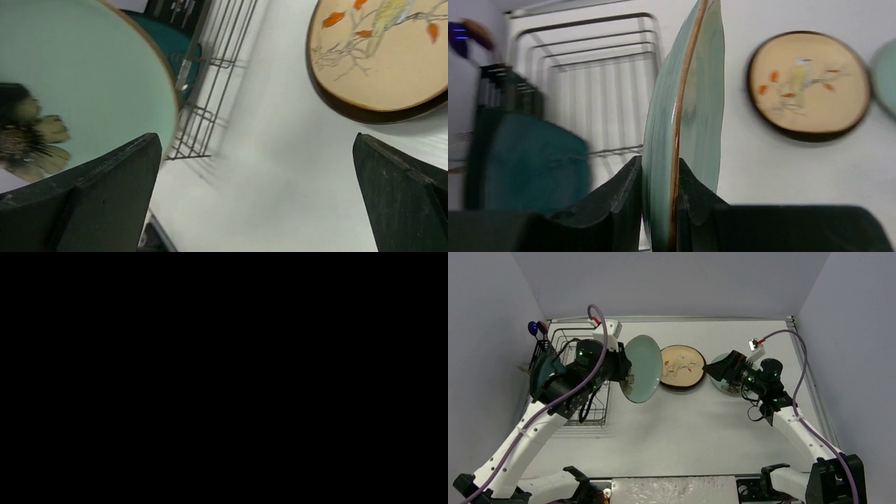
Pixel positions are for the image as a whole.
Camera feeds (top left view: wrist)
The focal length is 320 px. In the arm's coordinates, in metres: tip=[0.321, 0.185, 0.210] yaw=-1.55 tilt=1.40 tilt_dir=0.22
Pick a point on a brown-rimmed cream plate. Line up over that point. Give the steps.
Brown-rimmed cream plate: at (409, 22)
Going straight down, the gripper lands at: (442, 191)
Gap right in the image ~ 0.015 m, ignoring height (the point only appears left of the landing spot because of the viewpoint)
Gap up in the image ~ 0.158 m
Image right, in the arm's axes = (cos(yaw), sin(yaw)) = (cos(-1.55), sin(-1.55)) = (0.021, -1.000)
Image up, in the arm's axes = (-sin(yaw), cos(yaw)) = (1.000, 0.021)
Move = gap right * image right + gap up * image up = 0.015 * (0.021, -1.000) + 0.158 * (1.000, 0.021) = (0.158, -0.012) m
New position = tip + move = (0.321, 0.185) + (0.158, -0.012) = (0.479, 0.173) m
Length of the move = sqrt(0.158**2 + (-0.012)**2) = 0.158 m
Lined up before moving (within 0.02 m)? 0.158 >= 0.02, so no
